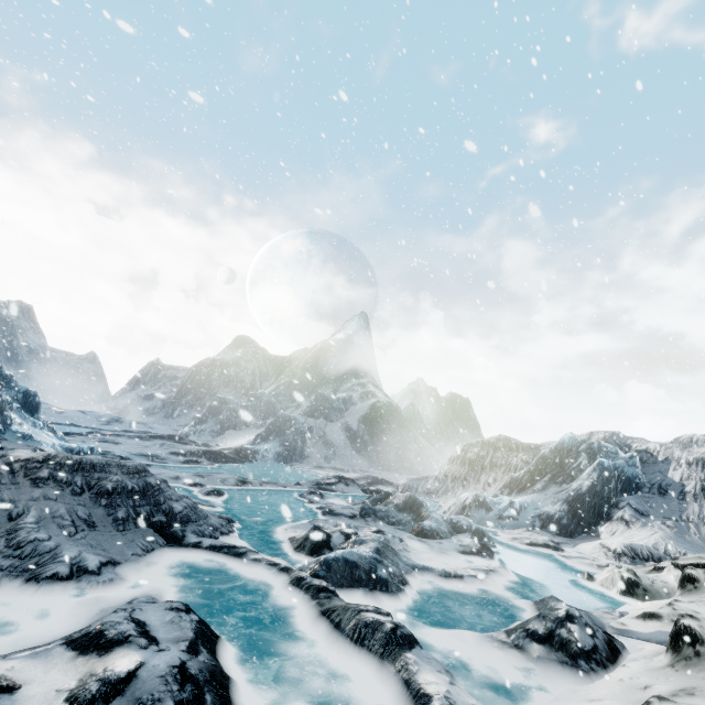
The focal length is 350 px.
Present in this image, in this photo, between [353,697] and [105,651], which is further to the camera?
[353,697]

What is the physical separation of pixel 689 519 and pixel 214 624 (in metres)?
18.7

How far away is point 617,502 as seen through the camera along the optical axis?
1612 cm

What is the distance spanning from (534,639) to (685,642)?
1.89 metres

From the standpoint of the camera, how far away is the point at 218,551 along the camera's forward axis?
743cm

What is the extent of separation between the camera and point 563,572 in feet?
35.3

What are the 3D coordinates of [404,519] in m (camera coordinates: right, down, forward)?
(1.90, 6.06, 12.80)

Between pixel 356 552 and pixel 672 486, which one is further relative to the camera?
pixel 672 486

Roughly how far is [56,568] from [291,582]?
11.9 ft

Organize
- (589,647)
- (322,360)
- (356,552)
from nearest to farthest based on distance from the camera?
1. (589,647)
2. (356,552)
3. (322,360)

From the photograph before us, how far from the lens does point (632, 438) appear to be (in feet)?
72.6

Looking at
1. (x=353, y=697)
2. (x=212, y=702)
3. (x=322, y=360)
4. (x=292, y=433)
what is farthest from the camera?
(x=322, y=360)

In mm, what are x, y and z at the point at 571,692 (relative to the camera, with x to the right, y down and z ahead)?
(2767, 4301, 4461)

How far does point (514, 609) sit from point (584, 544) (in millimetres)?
9401

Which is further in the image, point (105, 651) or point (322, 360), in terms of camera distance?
point (322, 360)

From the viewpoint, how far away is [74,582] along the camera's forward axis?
207 inches

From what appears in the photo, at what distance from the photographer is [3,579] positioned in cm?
504

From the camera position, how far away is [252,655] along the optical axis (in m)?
4.62

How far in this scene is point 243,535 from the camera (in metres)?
9.84

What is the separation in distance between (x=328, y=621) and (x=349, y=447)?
4170 cm

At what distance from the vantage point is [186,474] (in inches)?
662

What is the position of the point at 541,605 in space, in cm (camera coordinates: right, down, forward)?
(369, 494, 688)

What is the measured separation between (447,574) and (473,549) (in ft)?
9.91
